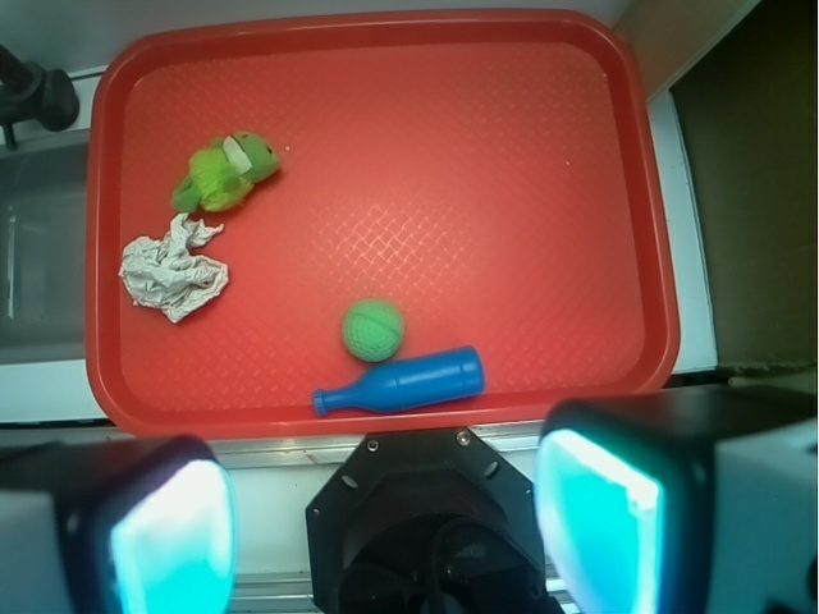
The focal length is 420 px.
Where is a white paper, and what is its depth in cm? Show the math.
Location: (174, 271)
Endpoints: (162, 238), (203, 306)
Span in pixels = sqrt((203 - 162)**2 + (306 - 238)**2) = 79 px
Real span ~ 5.5 cm
Distance from the camera = focal length * real span / span in pixels = 420 * 5.5 / 79 = 29.2 cm
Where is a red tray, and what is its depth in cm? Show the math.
Location: (513, 154)
Endpoints: (88, 237), (662, 209)
Span in pixels = sqrt((662 - 88)**2 + (237 - 209)**2) = 575 px
Real span ~ 40.7 cm
Distance from the camera = focal length * real span / span in pixels = 420 * 40.7 / 575 = 29.7 cm
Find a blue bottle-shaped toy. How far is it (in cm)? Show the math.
Location: (402, 381)
Endpoints: (314, 403), (482, 369)
Span in pixels = sqrt((482 - 314)**2 + (403 - 369)**2) = 171 px
Real span ~ 11.0 cm
Distance from the camera = focal length * real span / span in pixels = 420 * 11.0 / 171 = 27.0 cm
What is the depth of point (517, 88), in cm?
30.8
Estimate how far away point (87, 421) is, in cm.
29.3
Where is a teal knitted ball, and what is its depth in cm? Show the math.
Location: (374, 329)
Endpoints: (373, 299), (373, 362)
Span in pixels = 362 - 299 = 63 px
Real span ~ 4.1 cm
Distance from the camera = focal length * real span / span in pixels = 420 * 4.1 / 63 = 27.3 cm
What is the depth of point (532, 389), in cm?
28.9
